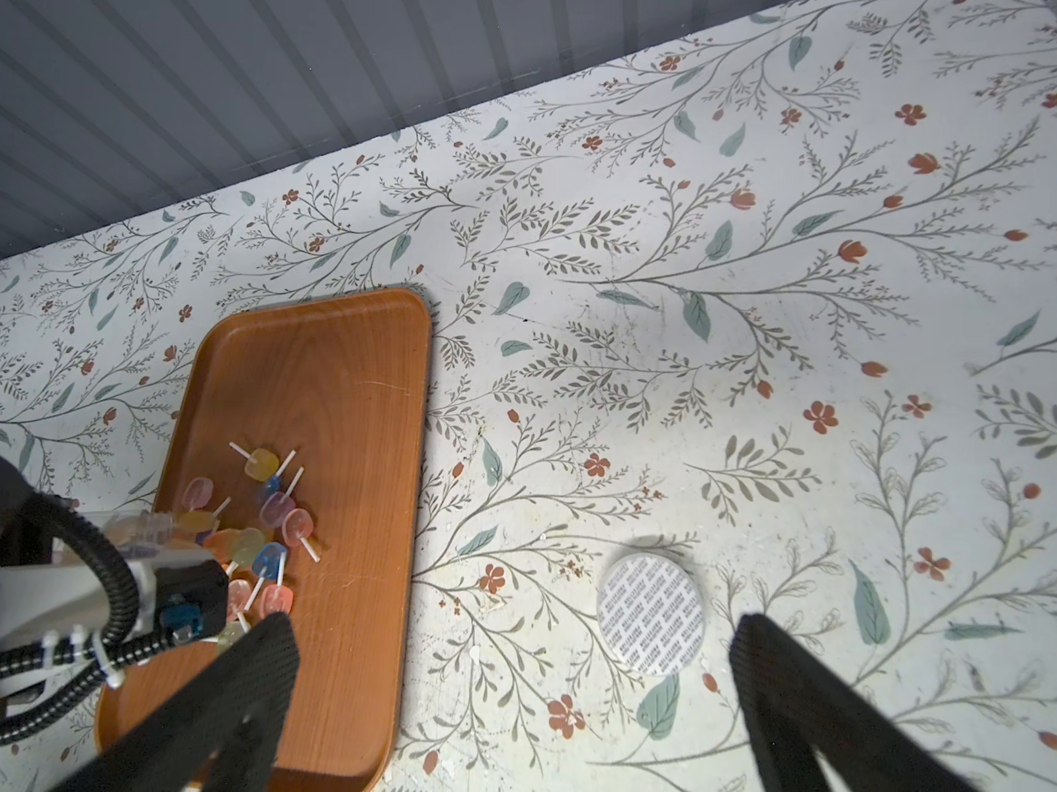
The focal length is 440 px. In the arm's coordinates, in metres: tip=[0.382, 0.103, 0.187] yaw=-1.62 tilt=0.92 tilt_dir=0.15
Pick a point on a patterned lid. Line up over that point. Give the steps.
Patterned lid: at (648, 597)
Spot straight below the gripper: (599, 622)
Gap right in the picture ≈ 0.026 m
Gap up in the picture ≈ 0.011 m
Picture right, in the arm's axes = (cos(yaw), sin(yaw)) = (cos(-1.62), sin(-1.62)) = (-0.049, -0.999)
Picture up, in the arm's axes = (-sin(yaw), cos(yaw)) = (0.999, -0.049)
Move = gap right × picture right + gap up × picture up = 0.026 × (-0.049, -0.999) + 0.011 × (0.999, -0.049) = (0.010, -0.027) m
Goal = tip + move = (0.382, 0.103) + (0.010, -0.027) = (0.392, 0.076) m
Length of the move = √(0.010² + (-0.027)²) = 0.029 m
Lined up before the move (within 0.02 m)? 0.029 ≥ 0.02, so no
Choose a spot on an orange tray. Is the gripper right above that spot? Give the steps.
Orange tray: at (309, 377)
Spot straight below the gripper: (599, 622)
Gap right in the picture ≈ -0.216 m
Gap up in the picture ≈ 0.160 m
Picture right, in the arm's axes = (cos(yaw), sin(yaw)) = (cos(-1.62), sin(-1.62)) = (-0.049, -0.999)
Picture up, in the arm's axes = (-sin(yaw), cos(yaw)) = (0.999, -0.049)
Move = gap right × picture right + gap up × picture up = -0.216 × (-0.049, -0.999) + 0.160 × (0.999, -0.049) = (0.170, 0.208) m
Goal = tip + move = (0.382, 0.103) + (0.170, 0.208) = (0.552, 0.311) m
Length of the move = √(0.170² + 0.208²) = 0.269 m
Lined up (within 0.02 m)? 0.269 ≥ 0.02, so no
